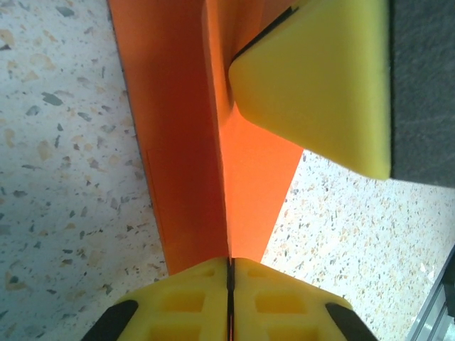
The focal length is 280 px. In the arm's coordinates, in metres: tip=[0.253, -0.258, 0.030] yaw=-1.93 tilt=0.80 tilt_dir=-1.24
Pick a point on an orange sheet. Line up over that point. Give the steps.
Orange sheet: at (210, 152)
Going straight down, the gripper lands at: (206, 260)
Gap right in the image ≈ 0.001 m
Gap up in the image ≈ 0.041 m
Image right, in the arm's axes = (cos(yaw), sin(yaw)) = (cos(-1.93), sin(-1.93)) = (-0.352, -0.936)
Image up, in the arm's axes = (-sin(yaw), cos(yaw)) = (0.936, -0.352)
Move = gap right · image right + gap up · image up = 0.001 · (-0.352, -0.936) + 0.041 · (0.936, -0.352) = (0.038, -0.015) m
Goal = tip + move = (0.253, -0.258) + (0.038, -0.015) = (0.291, -0.273) m
Distance to move = √(0.038² + (-0.015)²) = 0.041 m
Lined up before the move (within 0.02 m)? 0.041 ≥ 0.02, so no
